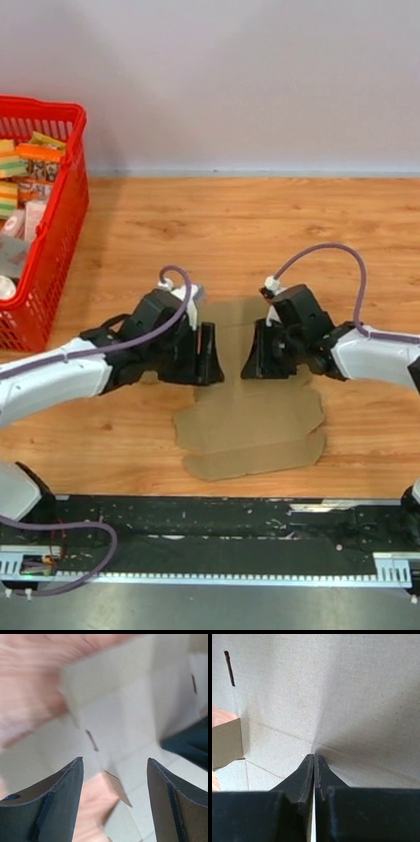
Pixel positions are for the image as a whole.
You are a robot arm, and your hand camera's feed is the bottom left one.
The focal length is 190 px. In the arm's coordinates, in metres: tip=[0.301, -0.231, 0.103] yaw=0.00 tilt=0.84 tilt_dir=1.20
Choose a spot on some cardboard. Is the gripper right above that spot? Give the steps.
Cardboard: pixel (133, 699)
Where the gripper would land: (86, 744)
Offset right in the picture: about 0.061 m
Offset up in the picture: about 0.059 m
Picture right, in the arm's axes = (cos(yaw), sin(yaw)) = (cos(0.00), sin(0.00)) = (1.000, 0.000)
Picture up, in the arm's axes = (-sin(yaw), cos(yaw)) = (0.000, 1.000)
Move = offset right * picture right + offset up * picture up = 0.061 * (1.000, 0.000) + 0.059 * (0.000, 1.000) = (0.061, 0.059) m
New position = tip + move = (0.301, -0.231) + (0.061, 0.059) = (0.362, -0.172) m
Length of the move = sqrt(0.061^2 + 0.059^2) = 0.085 m
Lined up (within 0.02 m)? 0.085 >= 0.02, so no
